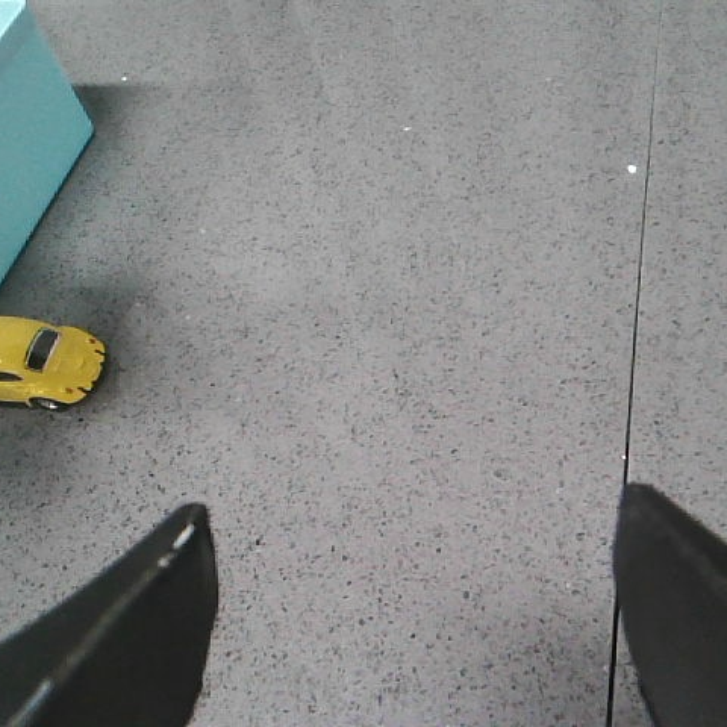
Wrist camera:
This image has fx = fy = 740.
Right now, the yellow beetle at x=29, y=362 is 35.4 centimetres from the gripper tips.
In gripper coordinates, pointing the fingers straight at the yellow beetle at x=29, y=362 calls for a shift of 20.8 centimetres left and 7.9 centimetres down.
